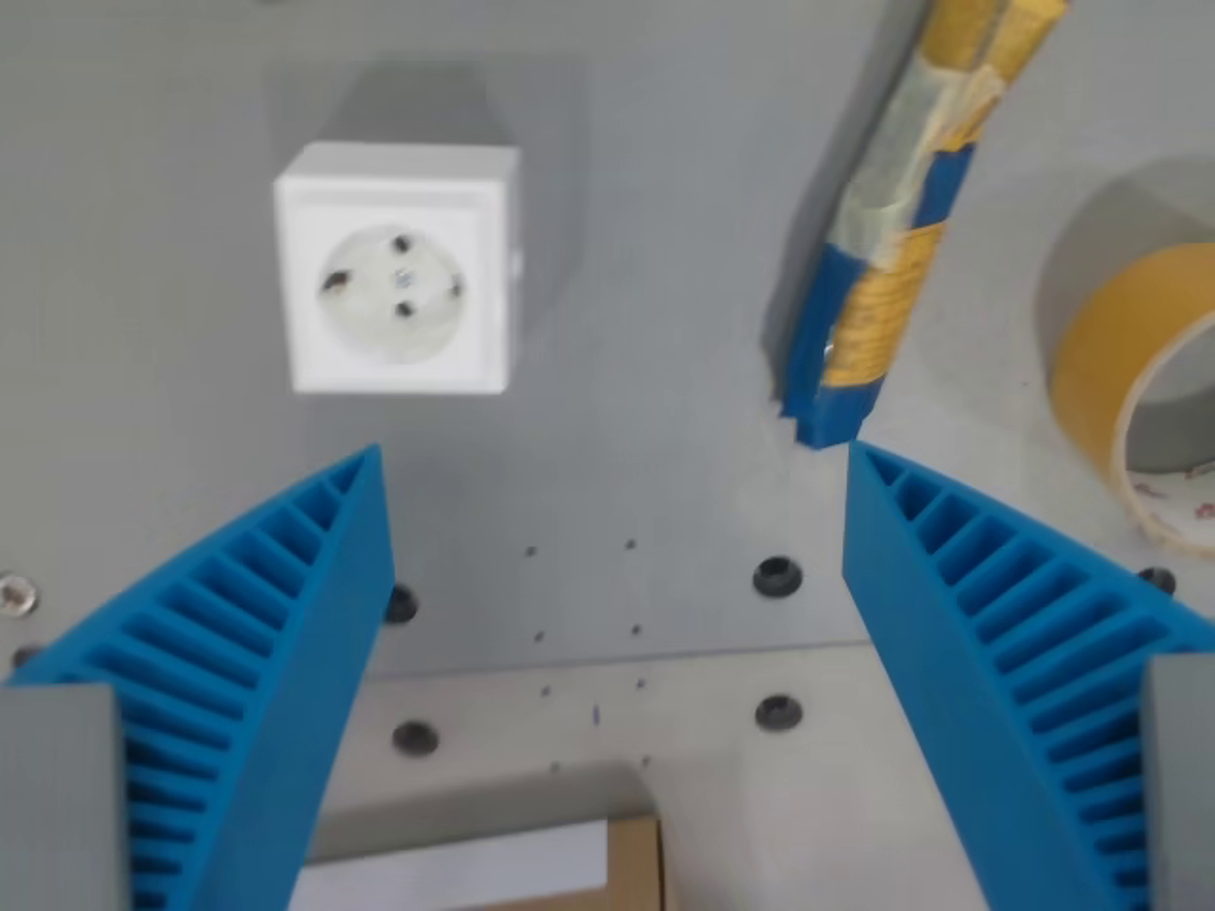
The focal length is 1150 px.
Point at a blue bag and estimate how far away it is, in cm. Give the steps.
Location: (879, 249)
Opposite edges: (849, 181), (941, 225)
Span in pixels = √((941 − 849)² + (225 − 181)²) = 102 px
Actual span ≈ 3.0 cm
Depth = focal length × actual span / span in pixels = 1150 × 3.0 / 102 = 33.8 cm
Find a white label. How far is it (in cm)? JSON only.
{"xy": [494, 864], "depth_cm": 45.2}
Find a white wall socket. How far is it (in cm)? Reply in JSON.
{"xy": [401, 293], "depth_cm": 33.6}
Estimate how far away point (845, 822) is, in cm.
46.6
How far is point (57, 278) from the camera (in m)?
0.37
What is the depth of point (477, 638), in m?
0.43
